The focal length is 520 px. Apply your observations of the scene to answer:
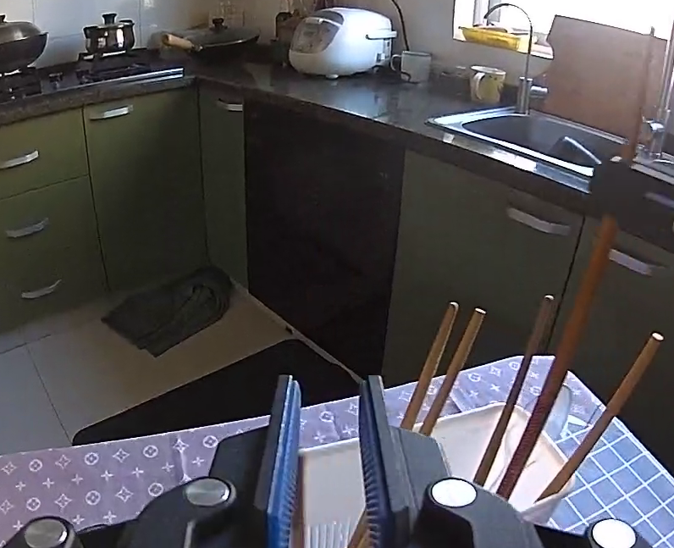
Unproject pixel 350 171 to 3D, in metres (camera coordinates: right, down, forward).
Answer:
(0.030, -0.235, 1.184)

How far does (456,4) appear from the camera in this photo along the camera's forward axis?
1.416 meters

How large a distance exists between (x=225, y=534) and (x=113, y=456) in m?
0.374

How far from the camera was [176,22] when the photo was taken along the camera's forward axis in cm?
192.8

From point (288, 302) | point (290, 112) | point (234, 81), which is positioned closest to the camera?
point (290, 112)

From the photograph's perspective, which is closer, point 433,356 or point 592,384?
point 433,356

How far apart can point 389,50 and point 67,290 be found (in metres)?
1.319

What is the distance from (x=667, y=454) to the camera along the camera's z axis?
0.760 metres

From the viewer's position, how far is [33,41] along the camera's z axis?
1317mm

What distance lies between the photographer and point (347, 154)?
3.839 feet

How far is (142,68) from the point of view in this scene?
5.084 ft

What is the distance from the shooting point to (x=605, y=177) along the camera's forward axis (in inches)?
5.95

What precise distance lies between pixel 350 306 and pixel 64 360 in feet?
3.125

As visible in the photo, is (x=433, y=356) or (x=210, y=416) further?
(x=210, y=416)

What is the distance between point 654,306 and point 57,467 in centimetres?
82.7

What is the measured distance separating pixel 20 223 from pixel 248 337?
32.42 inches

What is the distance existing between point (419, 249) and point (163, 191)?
0.983m

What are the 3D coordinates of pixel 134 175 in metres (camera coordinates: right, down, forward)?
(-0.656, -0.317, 1.580)

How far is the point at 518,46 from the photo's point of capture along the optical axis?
1.304 meters

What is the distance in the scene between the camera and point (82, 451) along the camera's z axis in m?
0.389

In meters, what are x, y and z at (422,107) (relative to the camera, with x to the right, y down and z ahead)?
(0.210, -0.405, 1.213)

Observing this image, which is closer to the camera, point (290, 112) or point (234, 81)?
point (290, 112)

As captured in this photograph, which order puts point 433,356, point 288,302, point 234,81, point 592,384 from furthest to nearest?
point 288,302 > point 234,81 > point 592,384 > point 433,356
